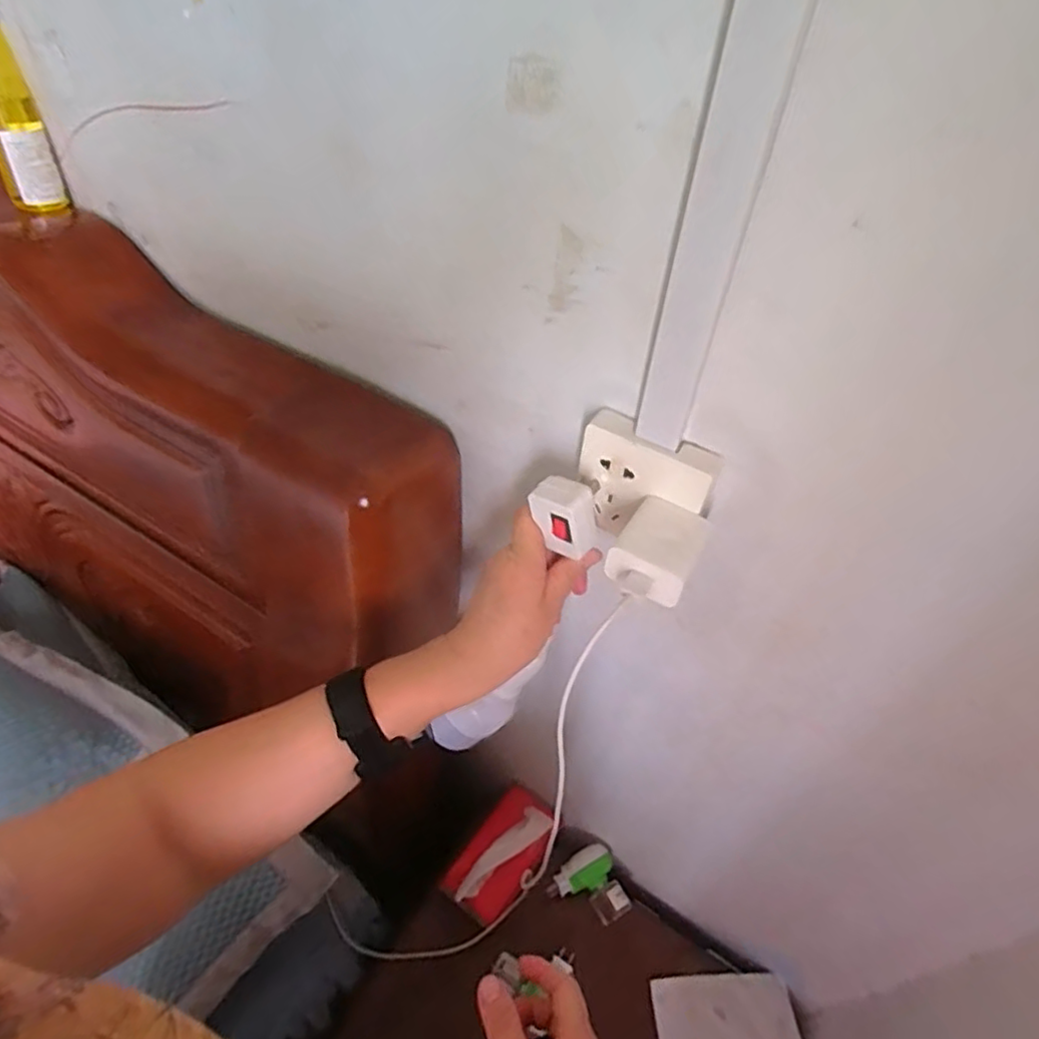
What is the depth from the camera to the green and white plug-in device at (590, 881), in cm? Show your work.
Edge pixels: (559, 869), (631, 907)
Actual size parallel to the image plane ≈ 10.2 cm
Size in the image = √((631 − 559)² + (907 − 869)²) = 81 px
Focal length ≈ 640 px
Depth = focal length × actual size ÷ size in the image = 640 × 10.2 ÷ 81 = 80.6 cm
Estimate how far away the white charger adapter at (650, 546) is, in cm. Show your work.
Edge pixels: (675, 504), (632, 594)
Actual size parallel to the image plane ≈ 6.1 cm
Size in the image = √((675 − 632)² + (594 − 504)²) = 100 px
Depth = focal length × actual size ÷ size in the image = 640 × 6.1 ÷ 100 = 39.0 cm
